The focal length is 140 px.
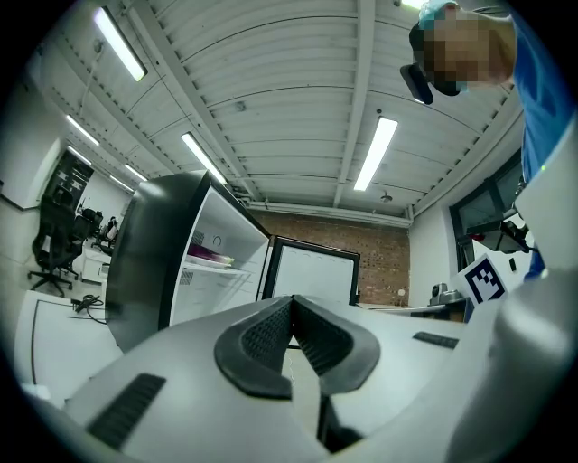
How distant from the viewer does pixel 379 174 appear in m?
2.012

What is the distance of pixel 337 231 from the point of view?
3.067 m

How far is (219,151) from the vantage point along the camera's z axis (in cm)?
203.0

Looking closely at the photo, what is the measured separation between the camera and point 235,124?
1647 mm

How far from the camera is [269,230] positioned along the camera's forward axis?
3320mm

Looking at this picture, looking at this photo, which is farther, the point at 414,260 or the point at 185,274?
the point at 414,260

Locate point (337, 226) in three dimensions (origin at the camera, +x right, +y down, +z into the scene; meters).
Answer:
(1.098, -0.114, 3.104)

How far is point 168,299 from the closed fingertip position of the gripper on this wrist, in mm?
220

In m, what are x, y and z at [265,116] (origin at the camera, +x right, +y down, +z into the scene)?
(-0.317, -1.518, 1.489)

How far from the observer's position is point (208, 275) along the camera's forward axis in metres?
0.504

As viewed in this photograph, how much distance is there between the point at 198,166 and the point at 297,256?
135.66 inches

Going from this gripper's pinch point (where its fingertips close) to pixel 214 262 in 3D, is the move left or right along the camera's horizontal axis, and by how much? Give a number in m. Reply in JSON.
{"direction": "left", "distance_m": 0.222}

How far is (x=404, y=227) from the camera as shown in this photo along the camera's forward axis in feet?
9.009

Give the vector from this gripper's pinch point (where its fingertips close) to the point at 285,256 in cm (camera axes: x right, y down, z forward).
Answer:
(-2.5, 4.9, 44.7)

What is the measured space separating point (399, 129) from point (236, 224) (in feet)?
6.872

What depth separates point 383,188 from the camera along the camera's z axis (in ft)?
7.521

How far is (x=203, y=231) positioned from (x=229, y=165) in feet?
7.957

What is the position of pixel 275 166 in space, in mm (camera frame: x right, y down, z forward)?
(-265, -1211, 2432)

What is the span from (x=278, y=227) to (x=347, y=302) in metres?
2.844

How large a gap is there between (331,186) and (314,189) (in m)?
0.378

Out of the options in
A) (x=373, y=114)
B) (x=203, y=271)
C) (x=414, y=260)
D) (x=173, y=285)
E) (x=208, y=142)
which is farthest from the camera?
(x=414, y=260)

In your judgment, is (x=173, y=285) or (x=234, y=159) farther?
(x=234, y=159)

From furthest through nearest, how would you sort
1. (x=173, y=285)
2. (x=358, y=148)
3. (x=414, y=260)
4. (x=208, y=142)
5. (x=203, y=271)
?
1. (x=414, y=260)
2. (x=208, y=142)
3. (x=358, y=148)
4. (x=203, y=271)
5. (x=173, y=285)

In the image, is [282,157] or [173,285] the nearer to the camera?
[173,285]

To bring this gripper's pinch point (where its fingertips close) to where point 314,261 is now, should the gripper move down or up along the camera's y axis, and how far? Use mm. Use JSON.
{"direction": "down", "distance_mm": 76}

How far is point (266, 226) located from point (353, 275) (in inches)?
115.43

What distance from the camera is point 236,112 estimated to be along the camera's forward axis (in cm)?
146.0
